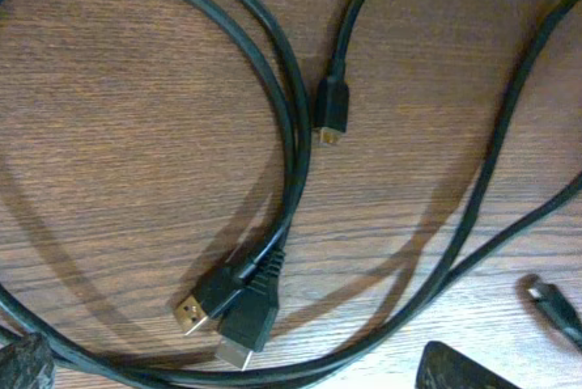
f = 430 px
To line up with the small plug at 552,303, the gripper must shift right.
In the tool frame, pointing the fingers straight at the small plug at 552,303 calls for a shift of 162mm right and 68mm down.
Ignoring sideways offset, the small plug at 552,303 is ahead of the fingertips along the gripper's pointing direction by 107mm.
